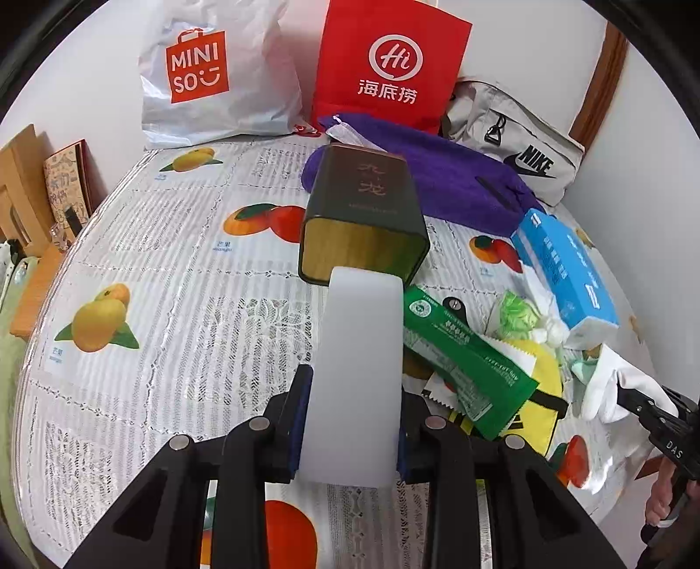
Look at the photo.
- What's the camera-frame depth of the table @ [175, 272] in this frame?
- Approximately 17.9 centimeters.
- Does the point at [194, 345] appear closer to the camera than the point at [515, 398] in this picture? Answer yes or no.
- No.
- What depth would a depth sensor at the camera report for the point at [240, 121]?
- Approximately 28.1 centimeters.
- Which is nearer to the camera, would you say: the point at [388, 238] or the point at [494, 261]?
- The point at [388, 238].
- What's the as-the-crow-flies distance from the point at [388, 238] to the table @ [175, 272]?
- Approximately 16.0 centimeters.
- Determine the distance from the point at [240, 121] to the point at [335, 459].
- Approximately 38.6 centimeters.
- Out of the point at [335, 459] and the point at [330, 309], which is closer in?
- The point at [335, 459].
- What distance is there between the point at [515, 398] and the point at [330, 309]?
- Approximately 12.1 centimeters.
